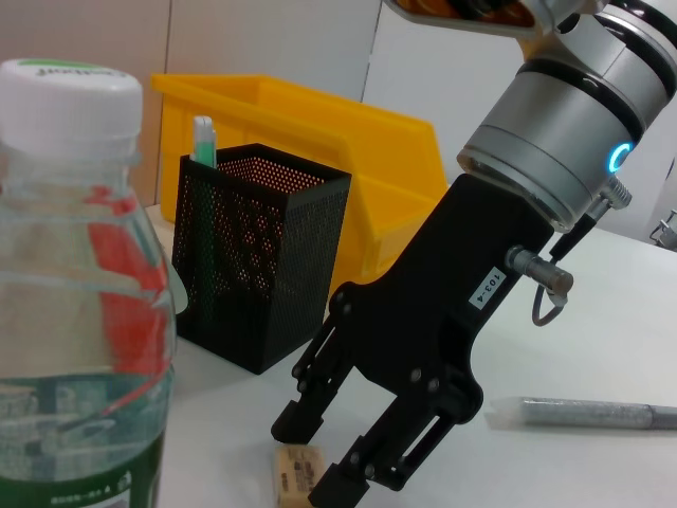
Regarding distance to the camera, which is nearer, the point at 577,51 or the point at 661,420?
the point at 577,51

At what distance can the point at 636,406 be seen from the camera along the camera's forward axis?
0.39 m

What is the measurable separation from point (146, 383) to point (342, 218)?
0.23 metres

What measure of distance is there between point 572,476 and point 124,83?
29.7cm

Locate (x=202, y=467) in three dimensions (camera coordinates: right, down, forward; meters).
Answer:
(-0.058, 0.096, 0.294)

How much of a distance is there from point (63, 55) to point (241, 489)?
0.33m

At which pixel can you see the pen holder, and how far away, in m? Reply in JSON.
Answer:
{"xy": [260, 256], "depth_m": 0.344}

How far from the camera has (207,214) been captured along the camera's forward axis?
352mm

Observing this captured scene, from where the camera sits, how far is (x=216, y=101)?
1.557 ft

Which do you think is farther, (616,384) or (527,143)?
(616,384)

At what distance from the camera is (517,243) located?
0.24 metres

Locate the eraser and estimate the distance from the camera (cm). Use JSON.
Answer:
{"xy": [293, 476], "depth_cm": 28.2}

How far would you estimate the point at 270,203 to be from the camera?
0.33 metres

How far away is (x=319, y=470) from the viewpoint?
0.29m

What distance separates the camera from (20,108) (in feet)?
0.46

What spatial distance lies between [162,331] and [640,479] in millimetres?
285

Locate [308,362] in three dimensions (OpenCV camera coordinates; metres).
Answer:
(-0.011, 0.049, 0.300)

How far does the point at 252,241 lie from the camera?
343 mm

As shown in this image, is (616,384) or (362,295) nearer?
(362,295)
